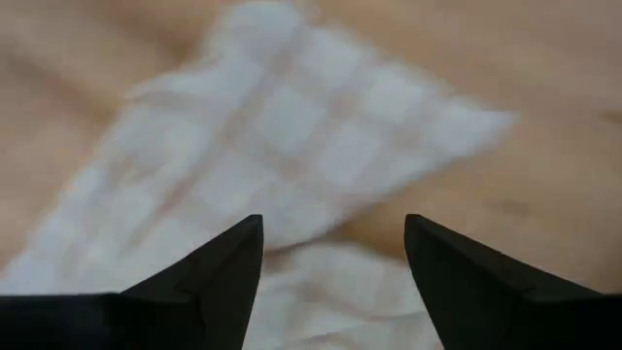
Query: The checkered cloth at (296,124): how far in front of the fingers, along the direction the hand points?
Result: about 15.9 cm
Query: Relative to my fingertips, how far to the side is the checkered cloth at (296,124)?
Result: left 2.2 cm
